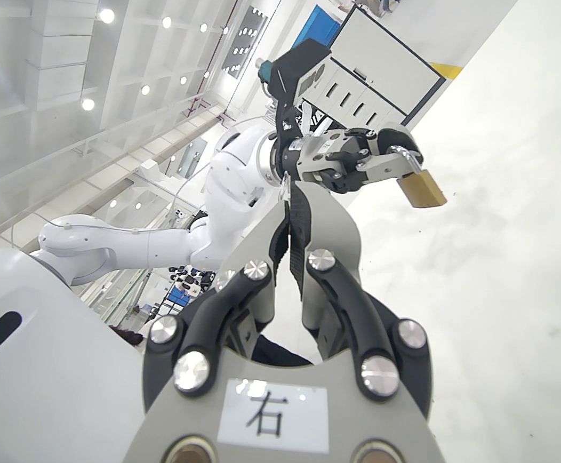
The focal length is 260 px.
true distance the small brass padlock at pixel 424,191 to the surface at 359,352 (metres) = 0.207
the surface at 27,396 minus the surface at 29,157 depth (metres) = -2.657
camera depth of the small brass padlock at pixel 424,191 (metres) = 0.228
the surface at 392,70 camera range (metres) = 1.735
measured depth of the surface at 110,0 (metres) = 2.555
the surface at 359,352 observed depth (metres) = 0.065
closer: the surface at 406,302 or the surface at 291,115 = surface at 291,115
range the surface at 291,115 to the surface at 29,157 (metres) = 4.280
